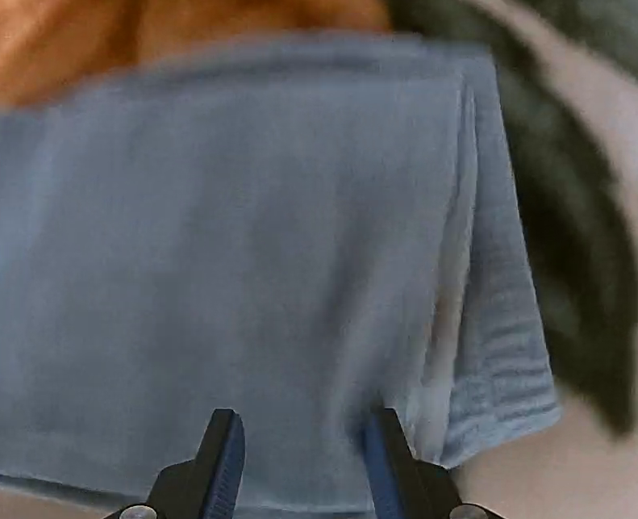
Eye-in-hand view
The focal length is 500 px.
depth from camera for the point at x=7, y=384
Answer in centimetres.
That's 15.9 cm.
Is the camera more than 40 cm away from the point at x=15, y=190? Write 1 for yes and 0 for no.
0
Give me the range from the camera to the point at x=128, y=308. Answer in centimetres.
I'd say 16.1 cm.
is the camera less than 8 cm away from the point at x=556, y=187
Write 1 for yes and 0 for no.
0
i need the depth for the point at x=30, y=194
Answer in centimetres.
Depth: 19.5 cm.
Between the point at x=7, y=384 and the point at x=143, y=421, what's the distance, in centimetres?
Close to 6.6 cm.
